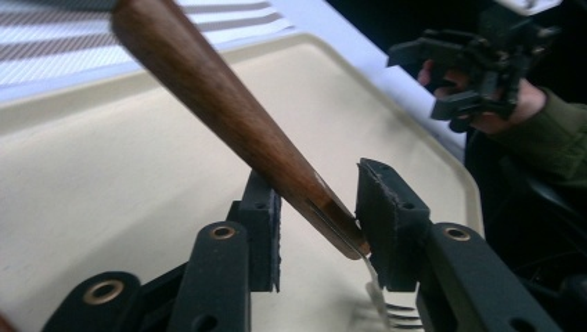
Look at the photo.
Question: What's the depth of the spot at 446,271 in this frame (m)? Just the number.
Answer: 0.060

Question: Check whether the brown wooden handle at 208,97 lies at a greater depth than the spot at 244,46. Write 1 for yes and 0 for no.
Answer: 0

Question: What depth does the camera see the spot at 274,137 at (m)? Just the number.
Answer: 0.073

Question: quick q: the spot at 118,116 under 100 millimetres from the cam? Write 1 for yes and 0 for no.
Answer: 0

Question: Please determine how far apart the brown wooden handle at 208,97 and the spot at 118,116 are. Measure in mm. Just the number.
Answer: 117

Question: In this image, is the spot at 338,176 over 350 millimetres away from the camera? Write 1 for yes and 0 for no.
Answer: 0

